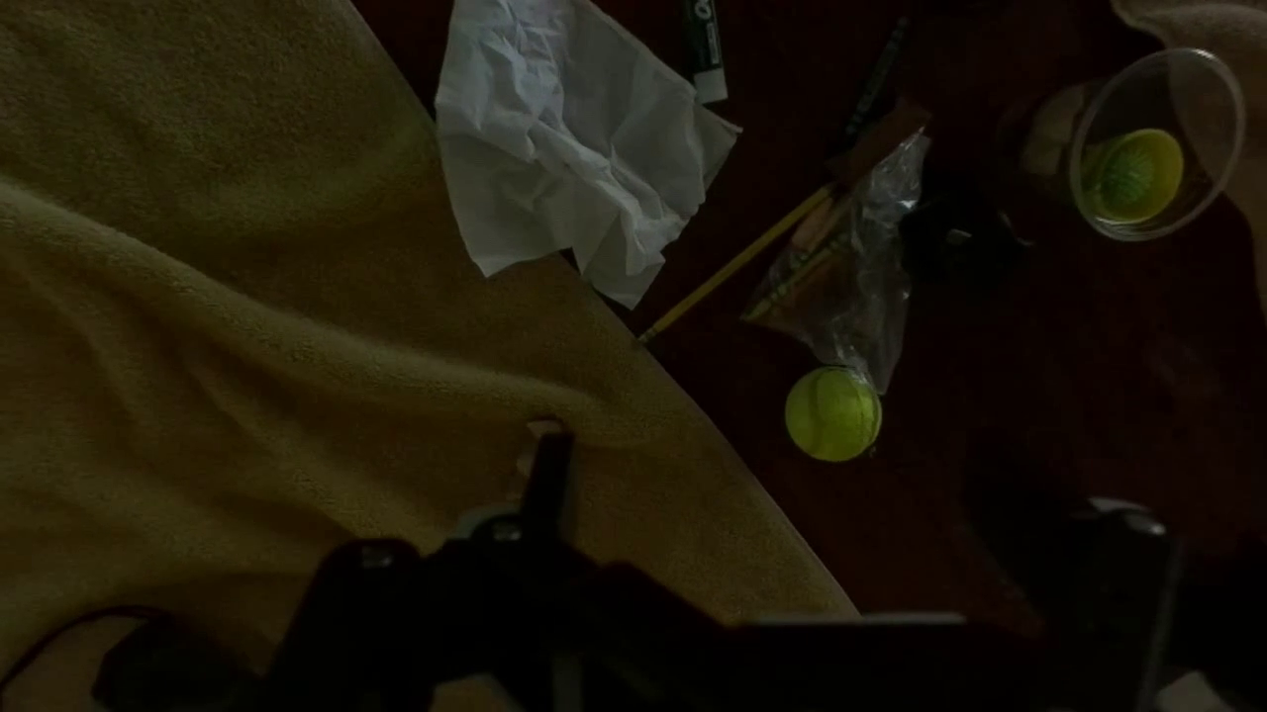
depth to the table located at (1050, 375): 54.4 cm
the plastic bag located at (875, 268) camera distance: 43.1 cm
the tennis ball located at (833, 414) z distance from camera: 46.5 cm
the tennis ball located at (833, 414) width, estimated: 6.2 cm
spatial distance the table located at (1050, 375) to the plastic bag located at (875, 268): 21.3 cm
